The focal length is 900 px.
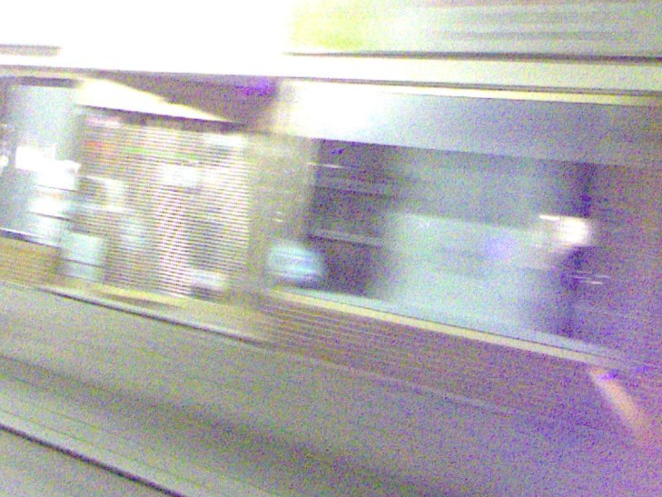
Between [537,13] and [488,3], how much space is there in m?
0.44

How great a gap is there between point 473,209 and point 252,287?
9.57ft

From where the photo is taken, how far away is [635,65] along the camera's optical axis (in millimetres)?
6714

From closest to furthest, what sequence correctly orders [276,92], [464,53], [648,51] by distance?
[648,51] < [464,53] < [276,92]

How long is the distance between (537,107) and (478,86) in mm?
548

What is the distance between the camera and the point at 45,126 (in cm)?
1081

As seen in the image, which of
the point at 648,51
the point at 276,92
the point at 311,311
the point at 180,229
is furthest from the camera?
the point at 180,229

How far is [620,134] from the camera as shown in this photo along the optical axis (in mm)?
6776

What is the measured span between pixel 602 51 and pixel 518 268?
203 cm

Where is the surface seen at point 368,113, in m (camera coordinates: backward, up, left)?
(-8.07, 1.19, -0.35)

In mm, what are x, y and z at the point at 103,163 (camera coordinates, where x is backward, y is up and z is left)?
(-10248, 932, 2550)

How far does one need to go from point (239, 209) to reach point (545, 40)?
3.98 metres

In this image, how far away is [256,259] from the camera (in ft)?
32.9

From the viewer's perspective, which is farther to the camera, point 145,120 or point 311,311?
point 145,120

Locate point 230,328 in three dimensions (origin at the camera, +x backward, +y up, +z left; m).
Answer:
(-9.26, -0.77, 1.01)

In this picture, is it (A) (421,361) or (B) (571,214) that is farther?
(B) (571,214)

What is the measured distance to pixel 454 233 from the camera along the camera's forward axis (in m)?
8.28

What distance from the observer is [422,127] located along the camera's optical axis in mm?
7787

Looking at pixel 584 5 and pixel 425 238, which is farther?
pixel 425 238

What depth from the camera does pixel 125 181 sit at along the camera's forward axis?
10316mm

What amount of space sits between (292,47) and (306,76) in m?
0.32

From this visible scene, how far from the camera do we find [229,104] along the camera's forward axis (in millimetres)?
9799

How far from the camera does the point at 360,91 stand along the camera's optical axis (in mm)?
8137
